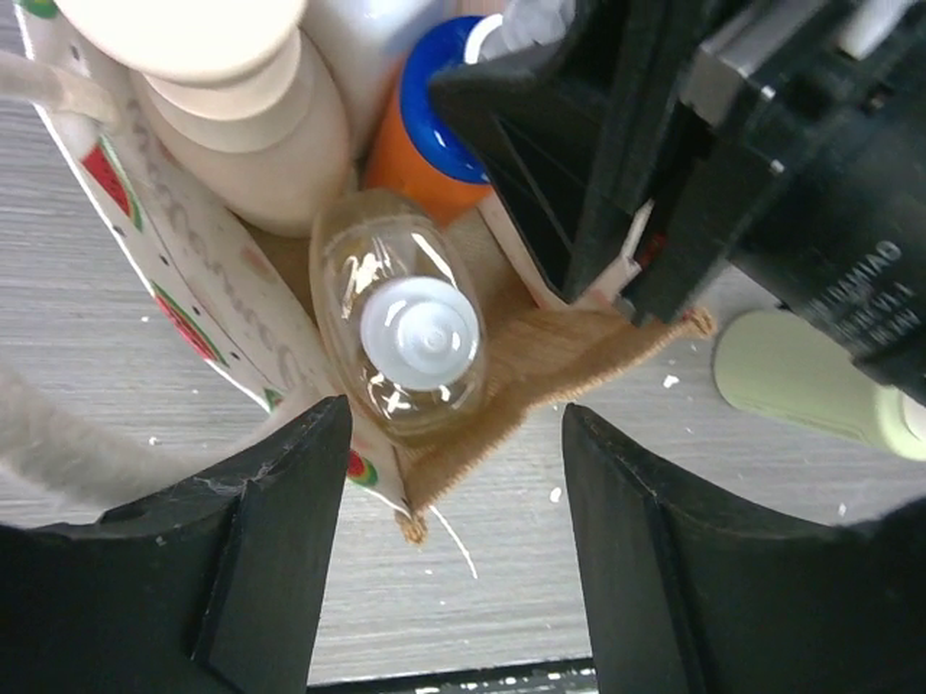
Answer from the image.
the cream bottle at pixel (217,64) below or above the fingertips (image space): above
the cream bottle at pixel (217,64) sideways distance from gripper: 4.5 centimetres left
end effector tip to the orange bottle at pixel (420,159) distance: 9.5 centimetres
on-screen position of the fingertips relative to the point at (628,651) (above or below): above
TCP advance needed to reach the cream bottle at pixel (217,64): 2.9 centimetres
